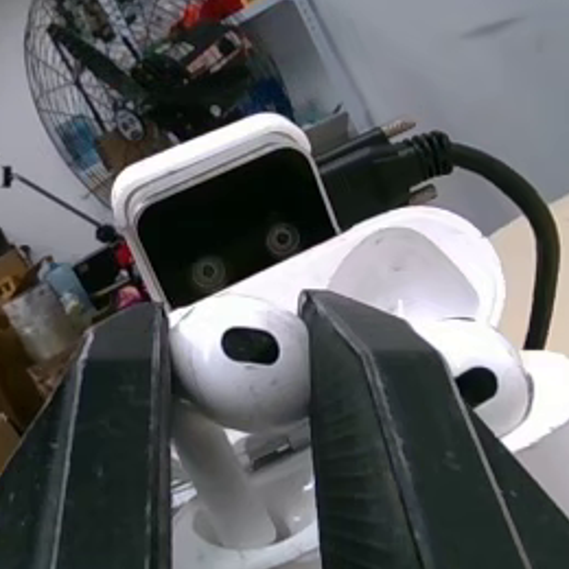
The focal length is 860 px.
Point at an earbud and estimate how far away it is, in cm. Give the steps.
Position in the image: (239, 351)
Edge pixels: (240, 296), (240, 430)
Size in the image = 430 - 296 = 134 px
Real size ≈ 1.6 cm
Depth = focal length * real size / size in the image = 860 * 1.6 / 134 = 10.3 cm
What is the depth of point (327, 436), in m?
0.08
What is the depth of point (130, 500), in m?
0.06
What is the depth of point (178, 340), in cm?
9.8
